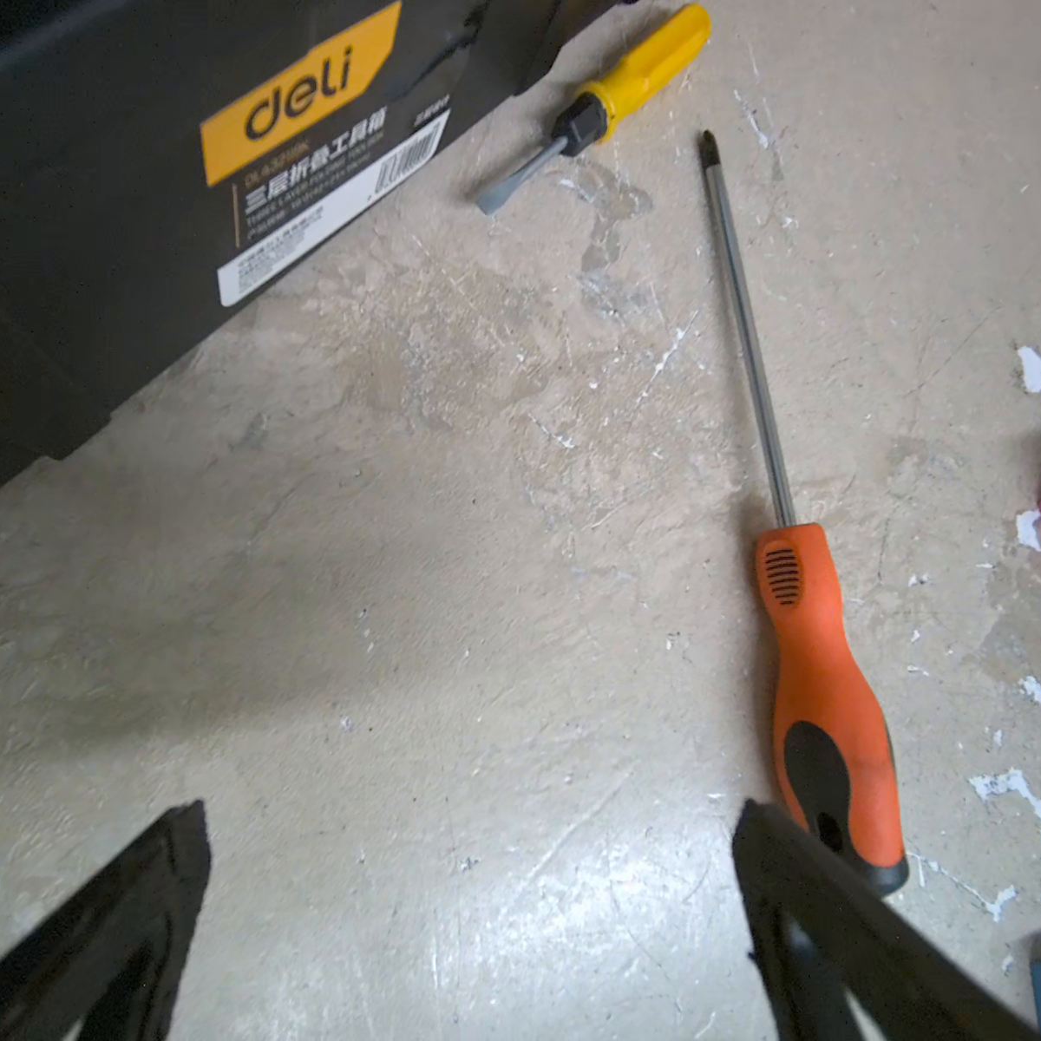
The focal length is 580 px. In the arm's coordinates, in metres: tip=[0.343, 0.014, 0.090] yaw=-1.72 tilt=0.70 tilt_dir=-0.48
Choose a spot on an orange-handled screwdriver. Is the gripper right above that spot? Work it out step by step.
Orange-handled screwdriver: at (823, 685)
Spot straight below the gripper: (409, 746)
Offset right in the picture ≈ 0.129 m
Offset up in the picture ≈ 0.014 m
Picture right, in the arm's axes = (cos(yaw), sin(yaw)) = (cos(-1.72), sin(-1.72)) = (-0.149, -0.989)
Picture up, in the arm's axes = (-sin(yaw), cos(yaw)) = (0.989, -0.149)
Move = offset right · picture right + offset up · picture up = 0.129 · (-0.149, -0.989) + 0.014 · (0.989, -0.149) = (-0.005, -0.130) m
New position = tip + move = (0.343, 0.014) + (-0.005, -0.130) = (0.338, -0.116) m
Distance to move = √((-0.005)² + (-0.130)²) = 0.130 m
Lined up (within 0.02 m)? 0.130 ≥ 0.02, so no
